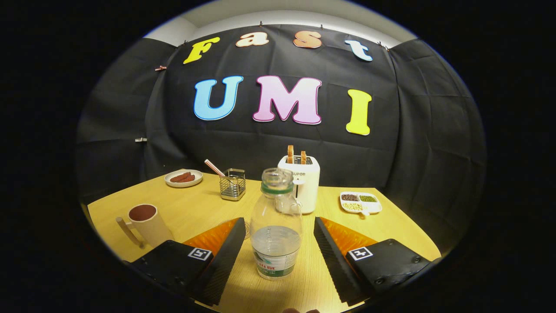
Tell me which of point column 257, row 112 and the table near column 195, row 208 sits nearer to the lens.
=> the table near column 195, row 208
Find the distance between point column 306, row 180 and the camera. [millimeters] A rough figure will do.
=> about 367 mm
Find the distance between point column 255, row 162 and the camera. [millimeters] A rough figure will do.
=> about 742 mm
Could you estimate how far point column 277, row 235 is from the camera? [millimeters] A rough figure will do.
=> about 112 mm
